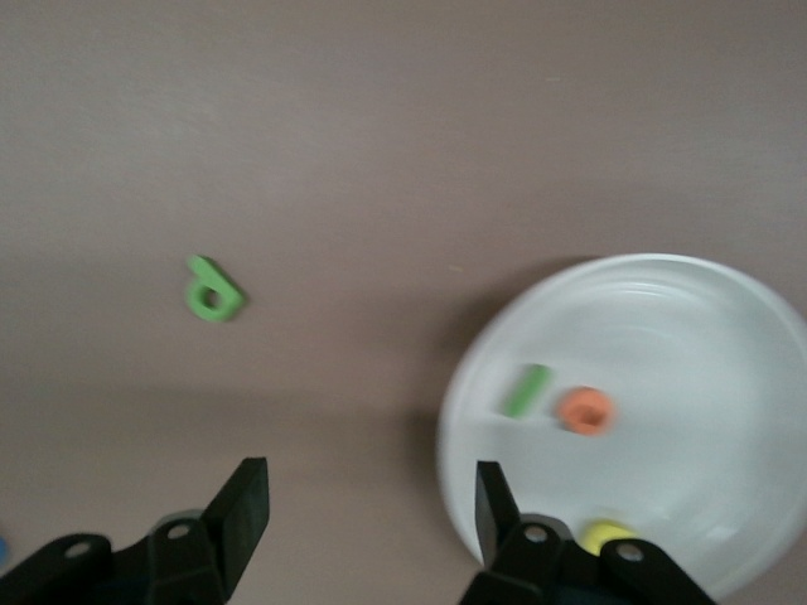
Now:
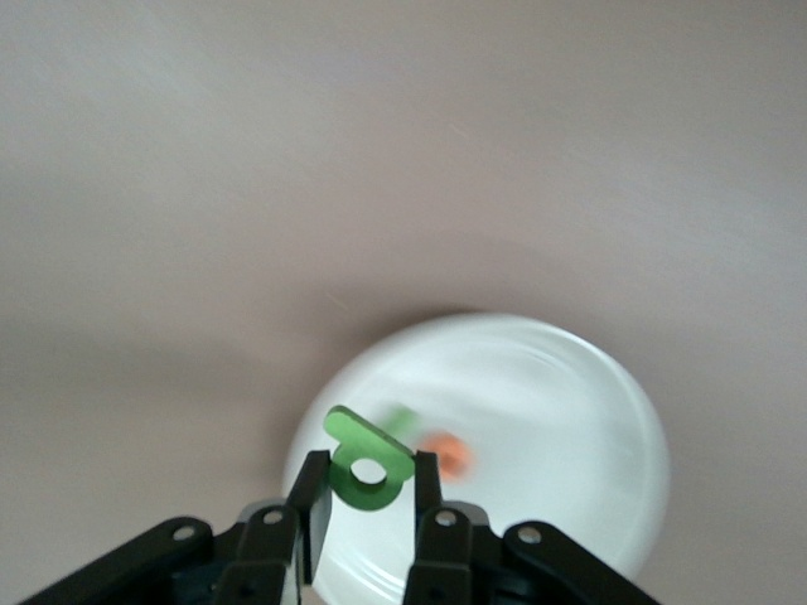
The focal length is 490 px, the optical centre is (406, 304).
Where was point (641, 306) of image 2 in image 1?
[775, 228]
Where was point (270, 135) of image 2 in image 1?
[376, 121]
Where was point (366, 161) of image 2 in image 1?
[469, 129]
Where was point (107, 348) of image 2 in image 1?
[254, 346]
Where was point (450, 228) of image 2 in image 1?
[561, 180]
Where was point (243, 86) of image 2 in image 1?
[346, 80]
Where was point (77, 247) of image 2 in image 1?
[218, 256]
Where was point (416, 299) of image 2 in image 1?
[536, 256]
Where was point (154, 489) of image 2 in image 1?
[310, 475]
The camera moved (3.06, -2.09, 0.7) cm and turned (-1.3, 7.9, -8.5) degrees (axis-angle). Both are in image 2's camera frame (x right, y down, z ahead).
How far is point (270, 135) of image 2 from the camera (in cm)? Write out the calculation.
Same point in image 1: (376, 121)
Lens distortion: small
Without the rotation = (376, 121) rotated by (1.3, -7.9, 8.5) degrees = (336, 98)
Shift in x = 336 − 270 = 66 px
Pixels from centre = 336 − 406 = -70 px
Depth = (focal length × move right − pixels from centre × move ahead) ÷ shift = (490 × 3.06 − (-70) × 0.7) ÷ 66 = (1499.4 − (-49)) ÷ 66 = 1548.4 ÷ 66 = 23.5 cm
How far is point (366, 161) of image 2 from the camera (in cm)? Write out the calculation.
Same point in image 1: (469, 129)
Lens distortion: small
Without the rotation = (469, 129) rotated by (1.3, -7.9, 8.5) degrees = (427, 125)
Shift in x = 427 − 366 = 61 px
Pixels from centre = 427 − 406 = 21 px
Depth = (focal length × move right − pixels from centre × move ahead) ÷ shift = (490 × 3.06 − 21 × 0.7) ÷ 61 = (1499.4 − 14.7) ÷ 61 = 1484.7 ÷ 61 = 24.3 cm
